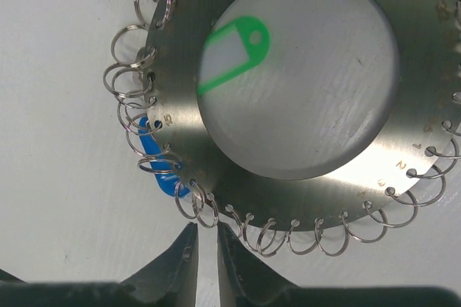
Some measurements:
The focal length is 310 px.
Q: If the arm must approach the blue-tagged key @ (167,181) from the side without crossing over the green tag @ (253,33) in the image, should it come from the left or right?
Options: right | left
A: left
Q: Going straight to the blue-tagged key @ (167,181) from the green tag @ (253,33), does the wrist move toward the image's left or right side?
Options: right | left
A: left
